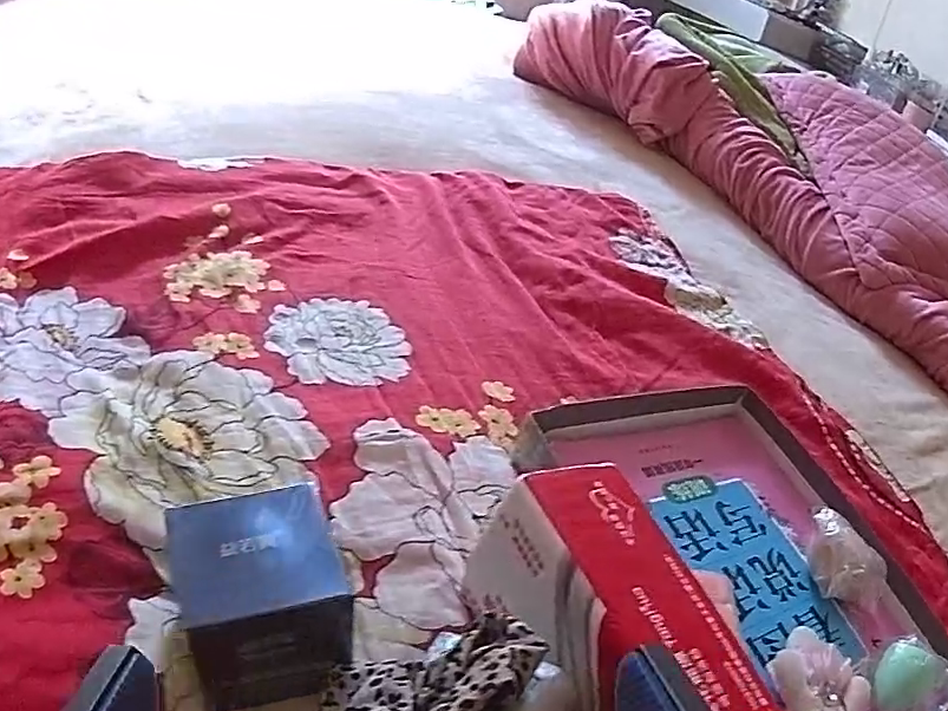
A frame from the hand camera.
Operator: What's the actual width across the dark box at x=257, y=575? Answer in millimeters. Format: JSON
Robot: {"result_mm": 73}
